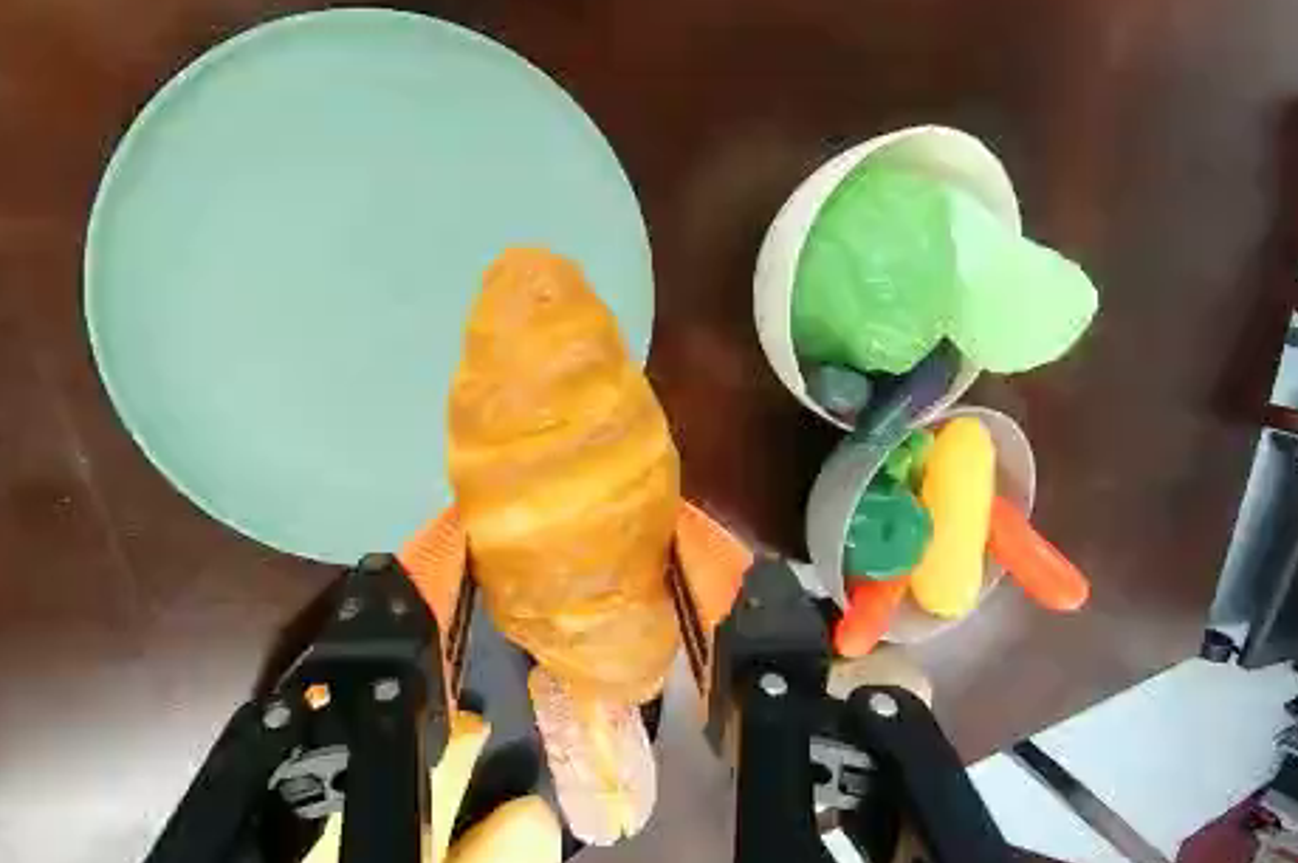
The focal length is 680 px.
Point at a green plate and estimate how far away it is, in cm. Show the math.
Location: (308, 201)
Endpoints: (131, 429), (568, 96)
Span in the image = √((568 − 131)² + (429 − 96)²) = 549 px
Actual span ≈ 24.3 cm
Depth = focal length × actual span ÷ span in the image = 680 × 24.3 ÷ 549 = 30.1 cm
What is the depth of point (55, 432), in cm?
29.0
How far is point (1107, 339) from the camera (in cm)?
53.6
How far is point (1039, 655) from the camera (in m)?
0.625
